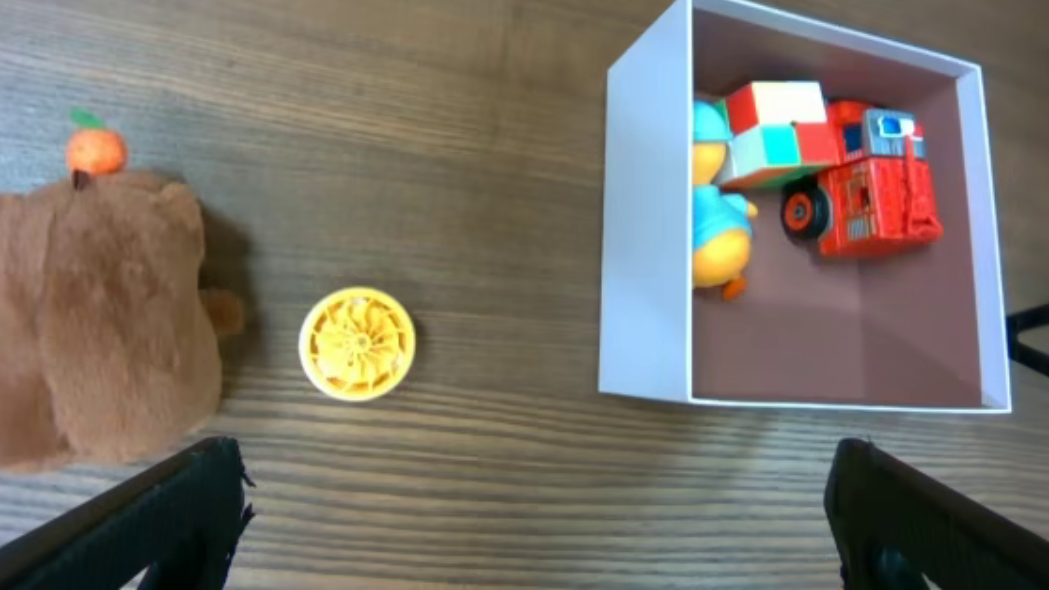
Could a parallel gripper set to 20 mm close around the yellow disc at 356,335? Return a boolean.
False

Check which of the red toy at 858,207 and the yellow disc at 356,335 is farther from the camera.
The red toy.

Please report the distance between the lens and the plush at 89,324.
196 mm.

